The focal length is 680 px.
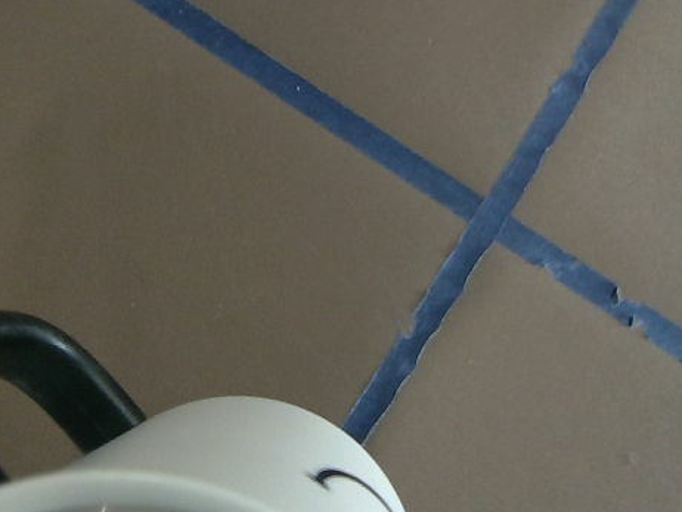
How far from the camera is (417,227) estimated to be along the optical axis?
223mm

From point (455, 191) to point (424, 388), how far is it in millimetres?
65

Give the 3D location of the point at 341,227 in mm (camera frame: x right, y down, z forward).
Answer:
(0, -9, 222)

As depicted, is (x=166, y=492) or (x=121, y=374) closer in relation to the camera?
(x=166, y=492)

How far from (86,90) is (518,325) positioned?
0.520 ft

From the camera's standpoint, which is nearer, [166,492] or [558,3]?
[166,492]

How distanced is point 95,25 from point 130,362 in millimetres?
108

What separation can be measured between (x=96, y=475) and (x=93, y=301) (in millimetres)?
131

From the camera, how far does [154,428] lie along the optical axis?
0.411 ft

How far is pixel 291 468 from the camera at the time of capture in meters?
0.119

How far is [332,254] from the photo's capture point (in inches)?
8.72

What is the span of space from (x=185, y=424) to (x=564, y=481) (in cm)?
14.2

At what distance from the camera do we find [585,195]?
0.226 metres

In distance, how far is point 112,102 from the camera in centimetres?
22.0

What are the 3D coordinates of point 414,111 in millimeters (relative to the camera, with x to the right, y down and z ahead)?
(24, -48, 224)

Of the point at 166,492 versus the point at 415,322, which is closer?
the point at 166,492

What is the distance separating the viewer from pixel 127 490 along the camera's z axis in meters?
0.094

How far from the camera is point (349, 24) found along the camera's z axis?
0.224 metres

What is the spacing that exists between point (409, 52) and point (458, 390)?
0.368 feet

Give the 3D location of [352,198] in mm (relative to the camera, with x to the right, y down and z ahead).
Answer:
(4, -19, 222)

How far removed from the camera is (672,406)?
22.6cm
